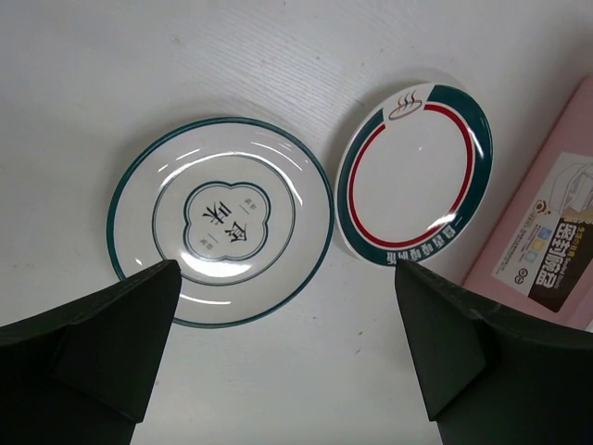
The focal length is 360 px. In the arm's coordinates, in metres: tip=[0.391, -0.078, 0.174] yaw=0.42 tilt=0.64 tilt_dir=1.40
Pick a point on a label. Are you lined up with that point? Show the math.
Label: at (548, 252)
Spot straight below the gripper: (217, 182)
Error right in the image ≈ 0.307 m
Error up in the image ≈ -0.087 m
Image right, in the arm's axes = (cos(yaw), sin(yaw)) = (cos(0.42), sin(0.42)) = (0.913, 0.408)
Image up, in the arm's axes = (-sin(yaw), cos(yaw)) = (-0.408, 0.913)
Move = error right × image right + error up × image up = 0.307 × (0.913, 0.408) + (-0.087) × (-0.408, 0.913) = (0.316, 0.046) m
New position = tip + move = (0.391, -0.078) + (0.316, 0.046) = (0.707, -0.032) m
Distance to move = √(0.316² + 0.046²) = 0.319 m
Lined up (within 0.02 m)? 0.319 ≥ 0.02, so no
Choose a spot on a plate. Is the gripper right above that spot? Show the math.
Plate: at (417, 166)
Spot straight below the gripper: (217, 182)
Error right in the image ≈ 0.190 m
Error up in the image ≈ -0.004 m
Image right, in the arm's axes = (cos(yaw), sin(yaw)) = (cos(0.42), sin(0.42)) = (0.913, 0.408)
Image up, in the arm's axes = (-sin(yaw), cos(yaw)) = (-0.408, 0.913)
Move = error right × image right + error up × image up = 0.190 × (0.913, 0.408) + (-0.004) × (-0.408, 0.913) = (0.175, 0.074) m
New position = tip + move = (0.391, -0.078) + (0.175, 0.074) = (0.566, -0.004) m
Distance to move = √(0.175² + 0.074²) = 0.190 m
Lined up (within 0.02 m)? 0.190 ≥ 0.02, so no
